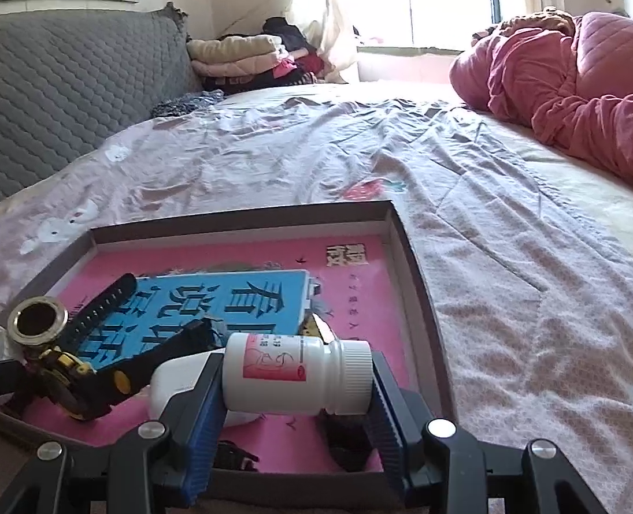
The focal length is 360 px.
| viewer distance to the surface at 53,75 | 763 millimeters |
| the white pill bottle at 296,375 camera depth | 101 millimeters |
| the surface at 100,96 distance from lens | 987 millimeters |
